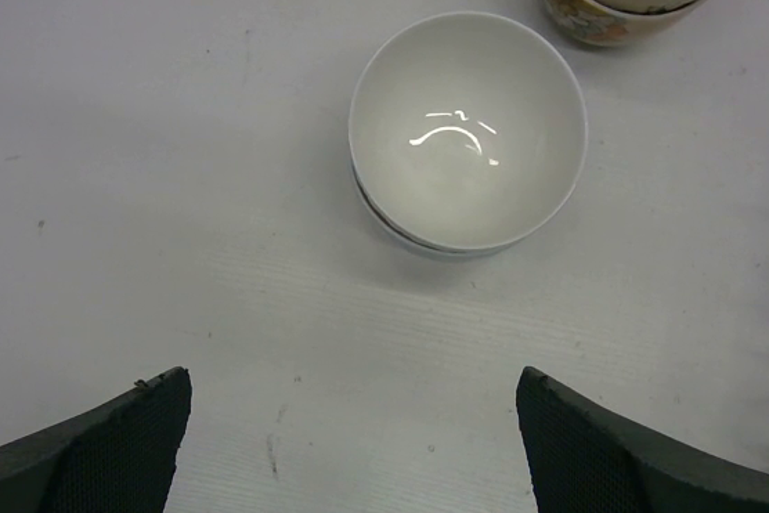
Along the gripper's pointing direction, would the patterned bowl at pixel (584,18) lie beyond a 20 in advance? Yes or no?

no

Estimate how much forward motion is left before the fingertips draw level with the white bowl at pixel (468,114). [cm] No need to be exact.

23 cm

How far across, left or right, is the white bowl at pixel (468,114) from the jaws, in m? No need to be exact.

0.07 m right

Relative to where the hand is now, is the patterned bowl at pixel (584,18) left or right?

right

